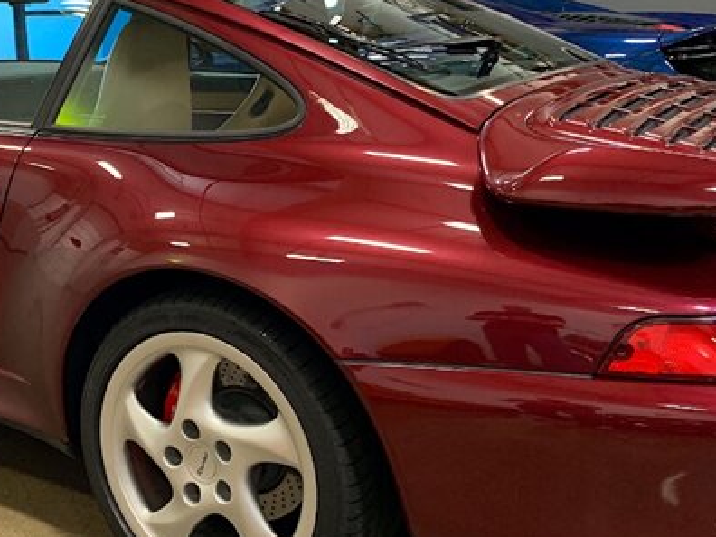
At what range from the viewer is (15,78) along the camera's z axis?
236cm

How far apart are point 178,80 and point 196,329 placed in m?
0.52

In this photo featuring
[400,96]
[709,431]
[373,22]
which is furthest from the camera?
[373,22]

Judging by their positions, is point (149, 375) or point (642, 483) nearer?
point (642, 483)

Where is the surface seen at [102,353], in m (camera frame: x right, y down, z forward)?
(-0.48, 0.16, 2.04)

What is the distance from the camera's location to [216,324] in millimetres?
1879

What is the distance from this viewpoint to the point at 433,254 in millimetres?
1712

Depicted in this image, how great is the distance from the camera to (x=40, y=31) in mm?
2333

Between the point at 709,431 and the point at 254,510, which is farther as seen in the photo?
the point at 254,510

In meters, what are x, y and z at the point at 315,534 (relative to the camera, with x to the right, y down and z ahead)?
(-0.07, 0.45, 1.87)

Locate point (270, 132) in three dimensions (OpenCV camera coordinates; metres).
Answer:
(-0.16, -0.24, 1.92)

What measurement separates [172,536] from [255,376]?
1.40 feet

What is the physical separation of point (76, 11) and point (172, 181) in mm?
534

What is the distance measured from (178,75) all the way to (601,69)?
95 cm

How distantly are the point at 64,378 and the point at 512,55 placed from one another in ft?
3.80

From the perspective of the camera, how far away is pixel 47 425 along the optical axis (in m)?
2.20

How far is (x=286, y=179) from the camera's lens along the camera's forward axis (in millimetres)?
1865

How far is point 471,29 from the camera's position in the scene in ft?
8.00

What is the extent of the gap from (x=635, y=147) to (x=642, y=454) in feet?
1.48

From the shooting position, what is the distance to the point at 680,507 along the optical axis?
165 cm

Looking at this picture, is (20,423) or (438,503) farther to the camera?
(20,423)

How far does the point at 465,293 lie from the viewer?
1685 mm

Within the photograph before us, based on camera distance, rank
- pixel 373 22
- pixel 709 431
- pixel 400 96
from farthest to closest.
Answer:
pixel 373 22
pixel 400 96
pixel 709 431
